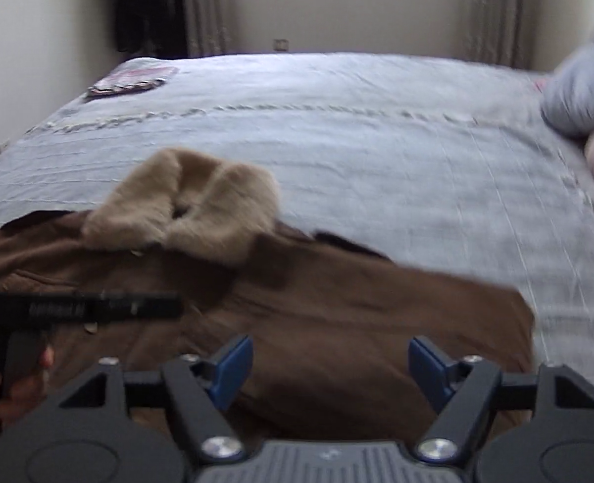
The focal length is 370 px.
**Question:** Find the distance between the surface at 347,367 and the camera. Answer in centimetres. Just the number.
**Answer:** 25.5

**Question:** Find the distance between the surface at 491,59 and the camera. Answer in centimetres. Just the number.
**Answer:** 185.9

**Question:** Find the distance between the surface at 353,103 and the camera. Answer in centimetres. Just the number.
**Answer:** 81.6

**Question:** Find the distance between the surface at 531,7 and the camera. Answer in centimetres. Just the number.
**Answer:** 160.9

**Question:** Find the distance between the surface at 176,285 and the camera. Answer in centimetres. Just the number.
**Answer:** 37.6

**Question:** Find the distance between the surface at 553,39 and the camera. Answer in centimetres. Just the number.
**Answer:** 153.2

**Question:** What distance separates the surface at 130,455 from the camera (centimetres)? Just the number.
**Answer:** 5.1

